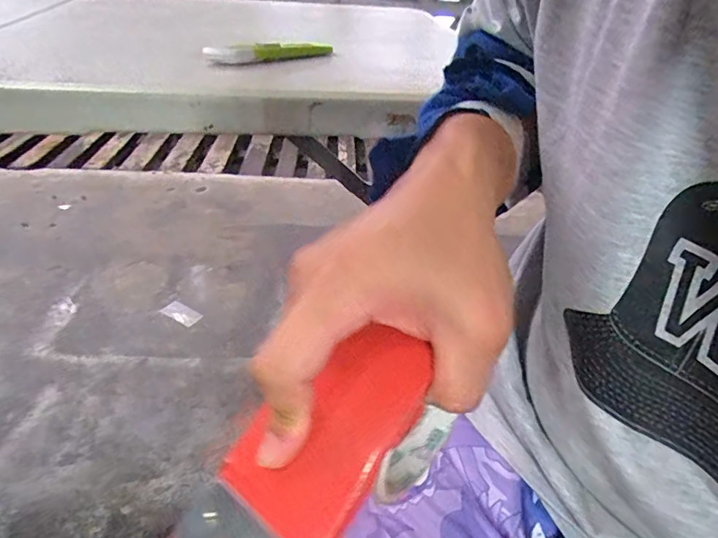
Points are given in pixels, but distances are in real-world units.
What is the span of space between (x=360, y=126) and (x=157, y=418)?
893 millimetres

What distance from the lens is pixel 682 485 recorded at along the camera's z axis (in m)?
0.23

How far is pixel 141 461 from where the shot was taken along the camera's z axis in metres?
0.97

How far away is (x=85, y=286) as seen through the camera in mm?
1440

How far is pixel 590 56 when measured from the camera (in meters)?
0.21

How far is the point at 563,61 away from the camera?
23.3 cm

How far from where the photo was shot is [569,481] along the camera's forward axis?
0.27m

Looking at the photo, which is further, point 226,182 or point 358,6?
point 358,6

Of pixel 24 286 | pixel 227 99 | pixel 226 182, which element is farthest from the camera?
pixel 226 182

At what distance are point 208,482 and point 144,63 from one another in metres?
0.81

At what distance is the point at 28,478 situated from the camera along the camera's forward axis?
36.19 inches

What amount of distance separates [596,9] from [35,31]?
0.81 meters

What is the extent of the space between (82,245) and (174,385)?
77.6 centimetres

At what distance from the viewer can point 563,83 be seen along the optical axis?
0.23m

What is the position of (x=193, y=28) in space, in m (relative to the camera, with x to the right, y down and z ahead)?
(-0.341, -0.496, 0.972)

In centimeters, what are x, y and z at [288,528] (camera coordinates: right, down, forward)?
(-2.7, 9.9, 17.9)

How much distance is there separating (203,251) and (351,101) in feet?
4.25

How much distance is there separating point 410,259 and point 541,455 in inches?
7.09

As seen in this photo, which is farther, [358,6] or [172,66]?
[358,6]

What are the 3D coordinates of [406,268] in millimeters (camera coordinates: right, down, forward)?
(18, 0, 182)

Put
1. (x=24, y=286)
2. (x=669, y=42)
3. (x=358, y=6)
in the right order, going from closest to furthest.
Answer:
1. (x=669, y=42)
2. (x=24, y=286)
3. (x=358, y=6)

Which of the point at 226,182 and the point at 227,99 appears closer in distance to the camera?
the point at 227,99

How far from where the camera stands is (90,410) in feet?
3.52
